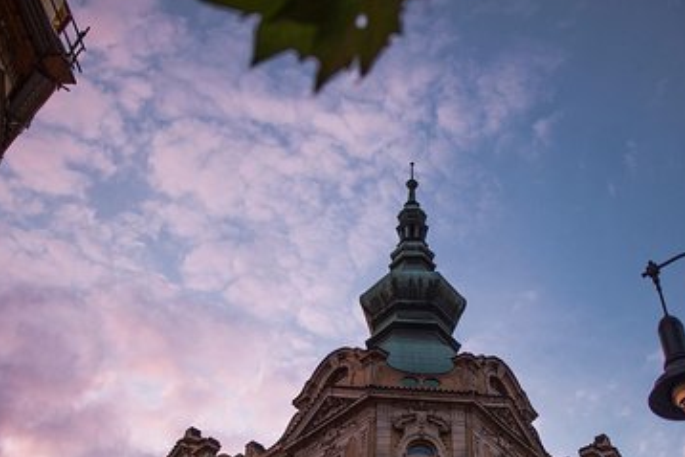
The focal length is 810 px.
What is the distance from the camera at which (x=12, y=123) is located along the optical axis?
62.5 feet

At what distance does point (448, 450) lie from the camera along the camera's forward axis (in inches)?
924

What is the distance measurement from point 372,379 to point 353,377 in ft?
2.63

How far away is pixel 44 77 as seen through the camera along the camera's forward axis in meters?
19.1

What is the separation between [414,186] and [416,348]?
13432 mm

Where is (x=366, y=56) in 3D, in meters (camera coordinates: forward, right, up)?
(1.97, 0.06, 0.41)

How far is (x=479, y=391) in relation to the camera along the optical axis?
25.4 metres

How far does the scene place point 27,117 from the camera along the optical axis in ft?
63.8

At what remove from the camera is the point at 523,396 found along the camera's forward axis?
28107mm

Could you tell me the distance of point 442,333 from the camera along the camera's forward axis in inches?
1223

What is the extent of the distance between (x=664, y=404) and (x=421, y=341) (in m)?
21.5

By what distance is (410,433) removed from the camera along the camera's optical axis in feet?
77.9

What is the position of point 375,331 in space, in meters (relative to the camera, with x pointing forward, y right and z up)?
(32.37, 1.38, -4.19)

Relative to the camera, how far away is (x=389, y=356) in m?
28.1

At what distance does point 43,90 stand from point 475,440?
49.4ft

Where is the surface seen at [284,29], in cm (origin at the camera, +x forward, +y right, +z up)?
(204, -14, 48)
